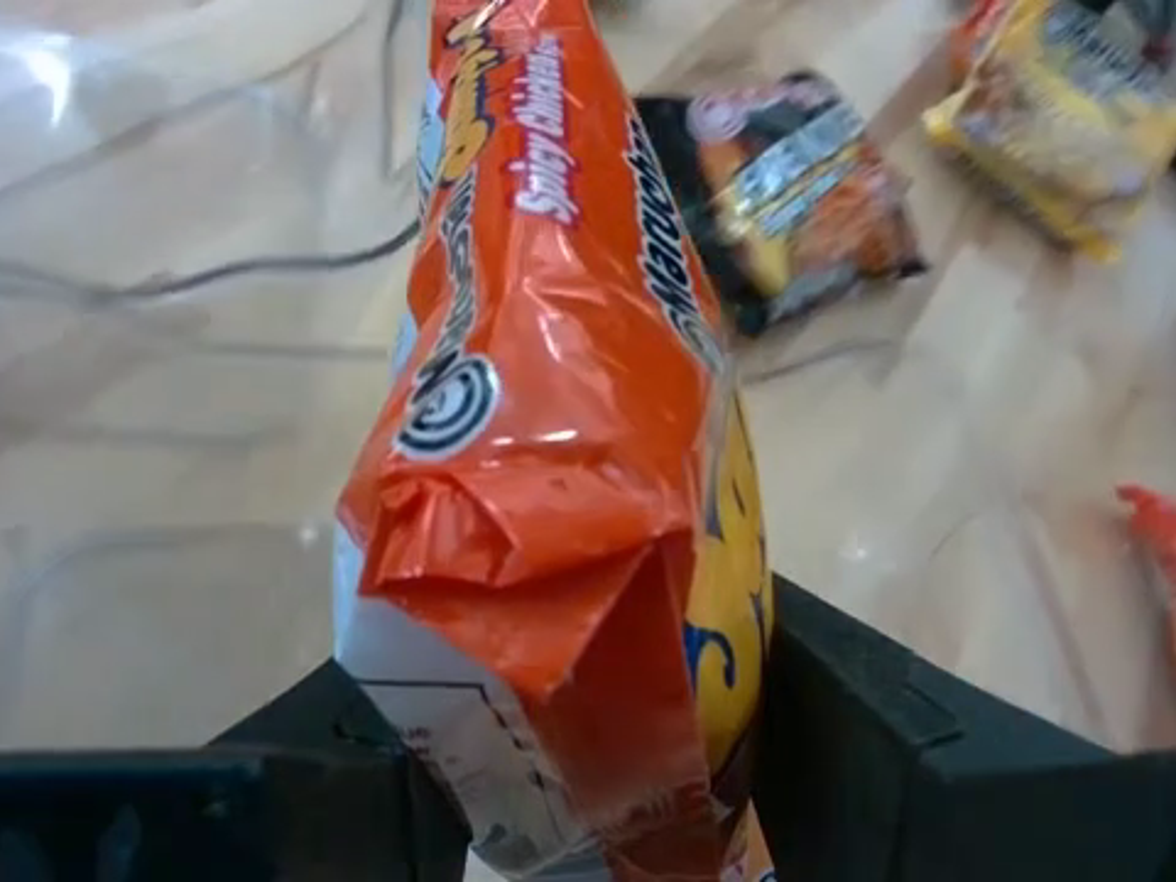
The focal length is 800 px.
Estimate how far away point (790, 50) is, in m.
0.46
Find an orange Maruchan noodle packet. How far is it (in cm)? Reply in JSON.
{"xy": [554, 611], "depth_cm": 5.5}
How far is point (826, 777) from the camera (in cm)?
7.1
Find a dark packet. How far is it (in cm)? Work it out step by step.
Position in the image: (787, 187)
Edges: (750, 87), (829, 301)
Size in pixels = sqrt((829 - 750)**2 + (301 - 87)**2) = 228 px
Real size ~ 9.8 cm
Distance from the camera = focal length * real size / size in pixels = 800 * 9.8 / 228 = 34.4 cm
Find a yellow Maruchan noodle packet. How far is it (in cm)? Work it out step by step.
Position in the image: (1066, 121)
Edges: (981, 51), (1155, 179)
Size in pixels = sqrt((1155 - 981)**2 + (179 - 51)**2) = 216 px
Real size ~ 13.0 cm
Distance from the camera = focal length * real size / size in pixels = 800 * 13.0 / 216 = 48.1 cm
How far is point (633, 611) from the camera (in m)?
0.06
